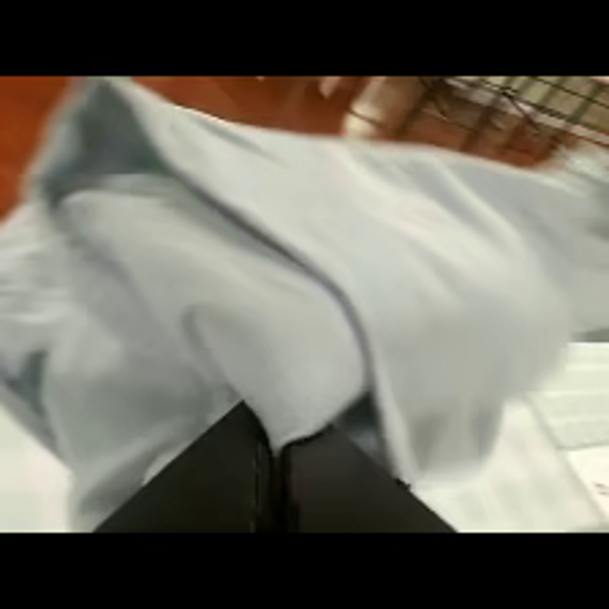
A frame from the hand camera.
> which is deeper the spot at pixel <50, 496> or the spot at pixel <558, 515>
spot at pixel <558, 515>
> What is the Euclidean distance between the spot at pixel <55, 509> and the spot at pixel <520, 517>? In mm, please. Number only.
598
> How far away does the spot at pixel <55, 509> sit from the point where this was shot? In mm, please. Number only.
585
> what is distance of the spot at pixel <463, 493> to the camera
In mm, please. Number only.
850
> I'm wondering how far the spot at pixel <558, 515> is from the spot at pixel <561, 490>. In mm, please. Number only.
47
